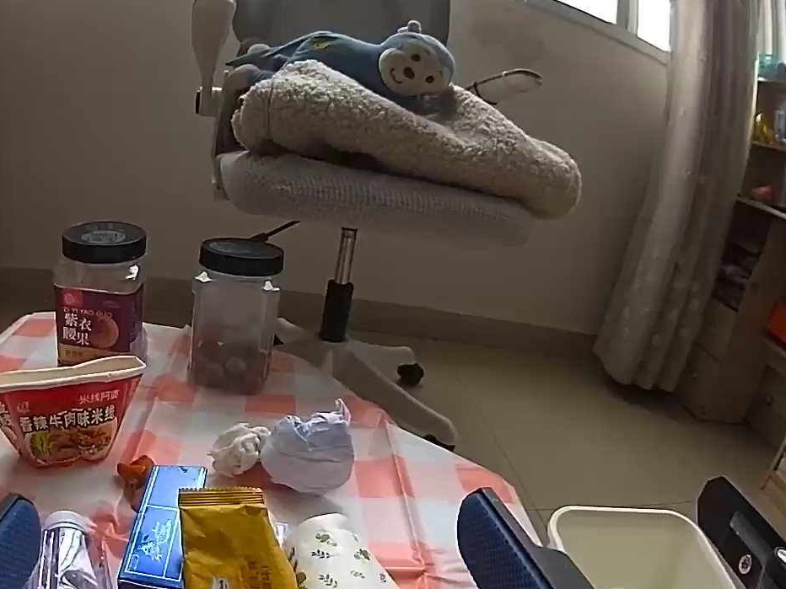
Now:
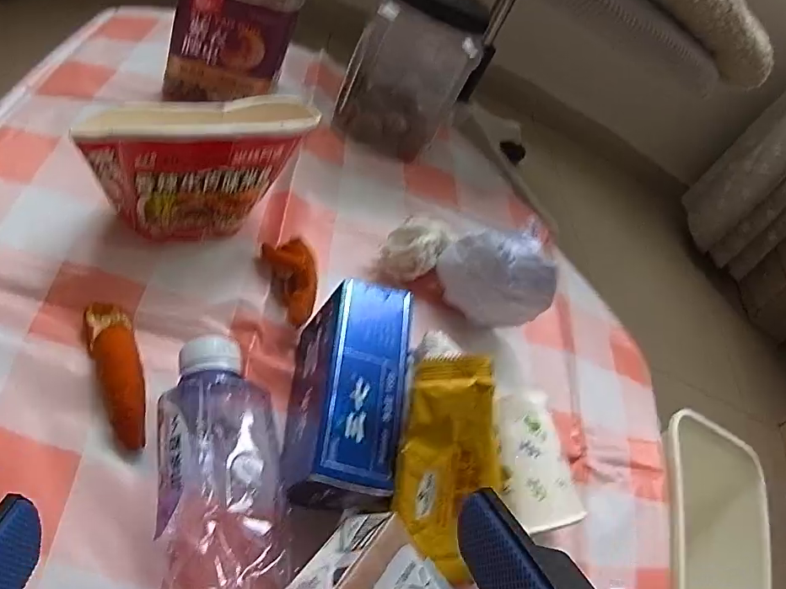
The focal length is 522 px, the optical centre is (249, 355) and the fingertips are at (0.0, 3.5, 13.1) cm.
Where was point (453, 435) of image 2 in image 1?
[235, 549]
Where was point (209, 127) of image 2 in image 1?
[61, 378]
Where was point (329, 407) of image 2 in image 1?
[133, 539]
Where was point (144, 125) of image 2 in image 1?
[20, 381]
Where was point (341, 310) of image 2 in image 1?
[149, 482]
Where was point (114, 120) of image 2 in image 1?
[1, 380]
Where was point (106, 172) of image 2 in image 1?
[3, 420]
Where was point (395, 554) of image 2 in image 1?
out of view
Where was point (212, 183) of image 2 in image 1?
[71, 419]
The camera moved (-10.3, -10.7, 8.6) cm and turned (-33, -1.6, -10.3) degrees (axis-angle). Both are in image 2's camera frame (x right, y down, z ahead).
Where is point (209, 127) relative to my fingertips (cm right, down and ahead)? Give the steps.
Match in image 1: (61, 378)
Lens distortion: too large to triangulate
Depth ≈ 26.1 cm
Right of the camera ≈ -2.1 cm
Down from the camera ≈ -12.2 cm
From the fingertips = (right, down, depth) - fingertips = (-2.1, -12.2, 26.1) - (0.0, 3.5, 13.1) = (-2.1, -15.7, 13.0) cm
Would closing now pinch that exact spot? no
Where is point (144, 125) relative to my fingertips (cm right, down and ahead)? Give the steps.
Match in image 1: (20, 381)
Lens distortion: too large to triangulate
Depth ≈ 25.8 cm
Right of the camera ≈ -5.7 cm
Down from the camera ≈ -12.4 cm
From the fingertips = (right, down, depth) - fingertips = (-5.7, -12.4, 25.8) - (0.0, 3.5, 13.1) = (-5.7, -15.9, 12.7) cm
Would closing now pinch that exact spot? no
